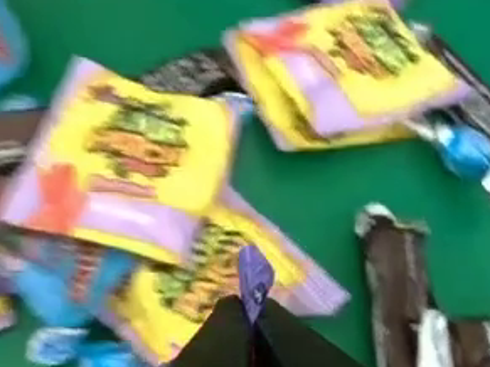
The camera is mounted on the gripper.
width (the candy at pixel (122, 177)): 7.5 cm
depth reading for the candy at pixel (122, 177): 20.8 cm
